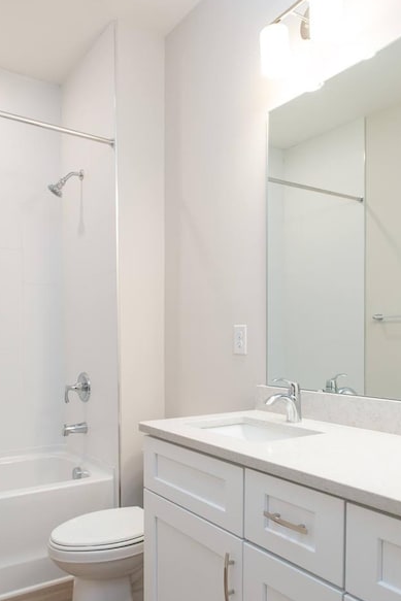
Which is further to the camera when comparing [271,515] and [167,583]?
[167,583]

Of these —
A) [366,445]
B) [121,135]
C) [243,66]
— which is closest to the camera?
[366,445]

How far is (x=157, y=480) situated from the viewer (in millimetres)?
1454

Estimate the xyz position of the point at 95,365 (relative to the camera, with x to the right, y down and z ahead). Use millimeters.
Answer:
(-570, 359, 2589)

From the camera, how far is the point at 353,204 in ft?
5.29

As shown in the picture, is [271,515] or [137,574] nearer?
[271,515]

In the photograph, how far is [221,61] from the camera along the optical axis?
2238mm

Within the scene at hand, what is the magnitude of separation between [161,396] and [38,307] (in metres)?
1.02

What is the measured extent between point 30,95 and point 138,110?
926 mm

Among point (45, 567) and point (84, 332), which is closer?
point (45, 567)

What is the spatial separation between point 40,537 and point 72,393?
36.2 inches

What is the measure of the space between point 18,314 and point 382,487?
2.50m

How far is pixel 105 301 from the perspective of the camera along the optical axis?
2512mm

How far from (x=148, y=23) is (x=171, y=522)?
232 centimetres

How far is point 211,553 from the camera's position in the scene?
119cm

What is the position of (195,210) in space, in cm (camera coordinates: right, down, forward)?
(-3, -40, 233)

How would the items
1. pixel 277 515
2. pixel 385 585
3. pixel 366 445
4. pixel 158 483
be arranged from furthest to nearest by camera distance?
1. pixel 158 483
2. pixel 366 445
3. pixel 277 515
4. pixel 385 585

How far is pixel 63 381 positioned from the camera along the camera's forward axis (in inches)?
118

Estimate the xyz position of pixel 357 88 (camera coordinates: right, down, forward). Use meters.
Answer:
(0.48, -0.64, 1.61)

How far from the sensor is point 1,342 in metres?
2.80

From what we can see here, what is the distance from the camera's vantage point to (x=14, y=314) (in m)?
2.87

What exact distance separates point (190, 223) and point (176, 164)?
0.34 metres

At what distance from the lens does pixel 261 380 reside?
1888mm
